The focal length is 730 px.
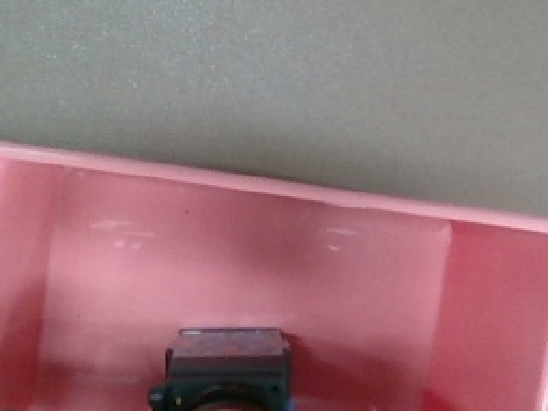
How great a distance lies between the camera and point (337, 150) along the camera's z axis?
9.12 inches

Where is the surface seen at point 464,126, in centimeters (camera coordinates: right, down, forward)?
(6.2, -2.6, 23.3)

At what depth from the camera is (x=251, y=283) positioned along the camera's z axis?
0.24 m

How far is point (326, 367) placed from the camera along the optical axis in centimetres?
24.2

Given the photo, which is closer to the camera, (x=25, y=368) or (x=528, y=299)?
(x=528, y=299)

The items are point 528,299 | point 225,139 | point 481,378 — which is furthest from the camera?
point 225,139

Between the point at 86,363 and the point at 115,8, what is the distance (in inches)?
4.47

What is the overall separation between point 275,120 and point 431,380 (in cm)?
9.9

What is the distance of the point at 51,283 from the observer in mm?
232

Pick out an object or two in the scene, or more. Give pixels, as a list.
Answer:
- pink bin (244, 189)

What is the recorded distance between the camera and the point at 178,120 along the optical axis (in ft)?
0.75

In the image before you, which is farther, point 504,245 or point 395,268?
point 395,268

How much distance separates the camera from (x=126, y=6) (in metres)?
0.22

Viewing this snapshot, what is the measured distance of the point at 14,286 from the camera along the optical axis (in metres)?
0.20

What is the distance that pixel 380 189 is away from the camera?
0.769 ft

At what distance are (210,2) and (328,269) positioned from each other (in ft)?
0.30

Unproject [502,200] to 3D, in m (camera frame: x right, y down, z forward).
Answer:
(0.075, -0.002, 0.237)

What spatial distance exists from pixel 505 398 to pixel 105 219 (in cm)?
12.9
